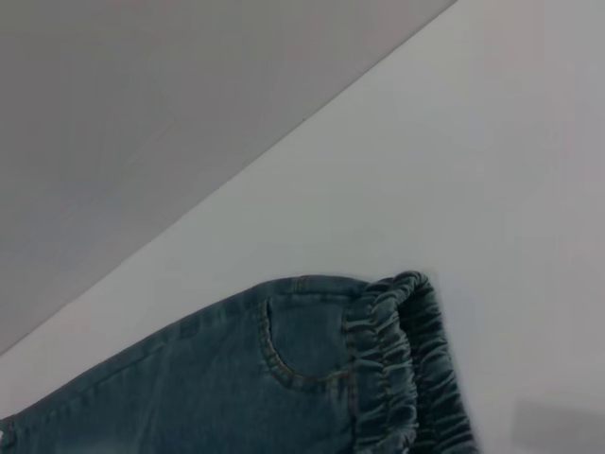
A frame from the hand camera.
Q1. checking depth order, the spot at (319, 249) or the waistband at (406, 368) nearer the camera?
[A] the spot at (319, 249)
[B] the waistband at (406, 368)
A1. B

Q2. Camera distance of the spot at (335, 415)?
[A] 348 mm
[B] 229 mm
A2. A

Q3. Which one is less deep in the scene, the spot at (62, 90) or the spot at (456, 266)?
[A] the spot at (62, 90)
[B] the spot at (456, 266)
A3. B

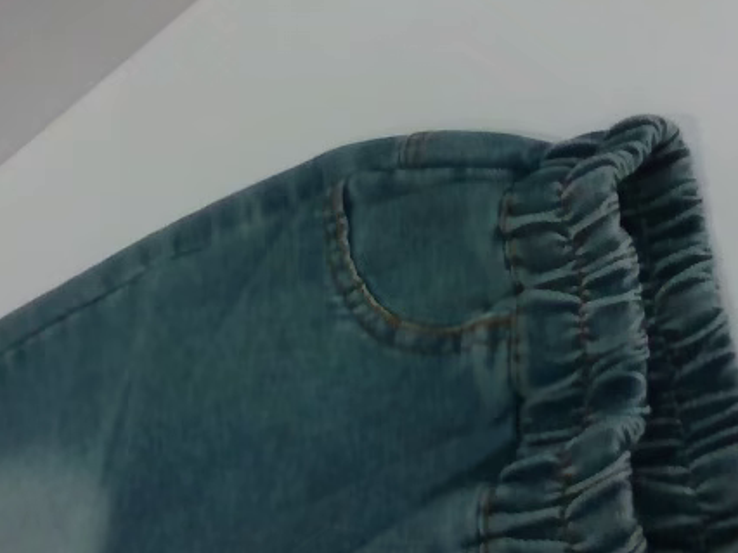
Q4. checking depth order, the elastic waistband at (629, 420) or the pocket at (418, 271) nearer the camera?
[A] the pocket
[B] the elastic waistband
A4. B

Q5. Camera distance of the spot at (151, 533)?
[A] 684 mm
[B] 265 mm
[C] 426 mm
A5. C

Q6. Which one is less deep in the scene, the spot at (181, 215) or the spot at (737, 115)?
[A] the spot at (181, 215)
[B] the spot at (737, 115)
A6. B

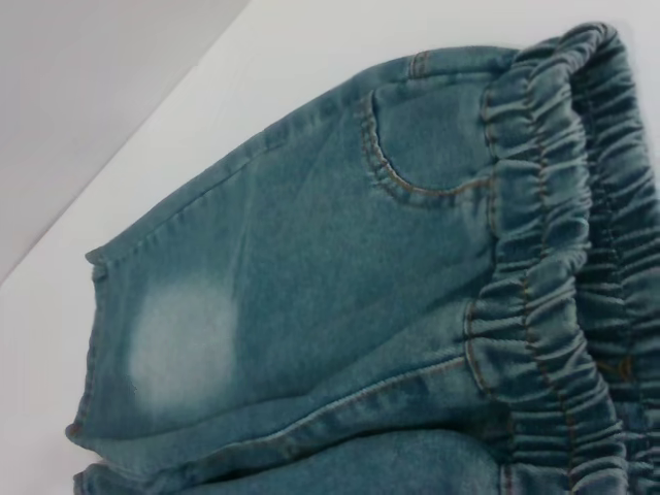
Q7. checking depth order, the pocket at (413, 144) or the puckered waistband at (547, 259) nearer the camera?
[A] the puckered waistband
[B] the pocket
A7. A

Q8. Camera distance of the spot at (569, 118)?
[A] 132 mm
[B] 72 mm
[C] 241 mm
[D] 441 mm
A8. C

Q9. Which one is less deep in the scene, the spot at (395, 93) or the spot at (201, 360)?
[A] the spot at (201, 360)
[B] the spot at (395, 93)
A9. B

